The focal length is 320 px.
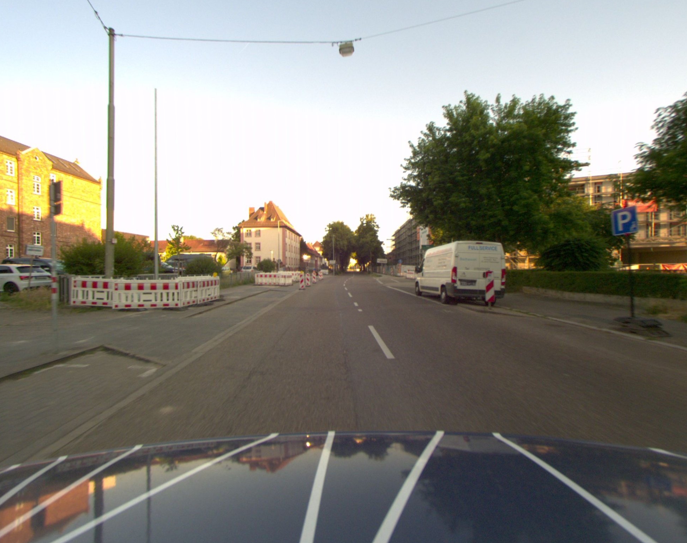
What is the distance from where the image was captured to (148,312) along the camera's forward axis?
11.7m

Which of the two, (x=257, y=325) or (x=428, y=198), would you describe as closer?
(x=257, y=325)

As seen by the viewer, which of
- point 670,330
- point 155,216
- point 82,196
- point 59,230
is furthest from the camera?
point 82,196

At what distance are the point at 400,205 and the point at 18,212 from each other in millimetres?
55361

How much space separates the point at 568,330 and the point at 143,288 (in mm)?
13028

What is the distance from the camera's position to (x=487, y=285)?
35.0 ft

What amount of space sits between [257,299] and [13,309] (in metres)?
9.49

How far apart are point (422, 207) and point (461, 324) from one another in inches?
404

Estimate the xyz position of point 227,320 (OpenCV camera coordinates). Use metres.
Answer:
(-3.77, 1.60, 10.31)

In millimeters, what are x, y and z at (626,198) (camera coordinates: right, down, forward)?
(7980, -2075, 9398)

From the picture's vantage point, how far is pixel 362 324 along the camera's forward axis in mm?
9443

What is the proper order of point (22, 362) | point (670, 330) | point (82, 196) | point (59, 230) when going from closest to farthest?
1. point (22, 362)
2. point (670, 330)
3. point (59, 230)
4. point (82, 196)

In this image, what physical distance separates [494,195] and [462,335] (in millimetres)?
11849

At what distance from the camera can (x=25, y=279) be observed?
543 inches

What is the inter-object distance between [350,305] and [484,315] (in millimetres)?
5781

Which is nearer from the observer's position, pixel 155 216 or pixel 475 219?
pixel 155 216

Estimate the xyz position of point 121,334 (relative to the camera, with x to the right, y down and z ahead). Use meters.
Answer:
(-5.60, 1.58, 7.88)

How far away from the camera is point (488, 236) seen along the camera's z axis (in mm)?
20569

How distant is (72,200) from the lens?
52.1m

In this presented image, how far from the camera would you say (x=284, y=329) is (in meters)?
8.90

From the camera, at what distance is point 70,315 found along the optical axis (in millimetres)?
10382

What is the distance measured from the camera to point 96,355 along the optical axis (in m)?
6.03

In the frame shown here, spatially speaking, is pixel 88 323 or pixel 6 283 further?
pixel 6 283
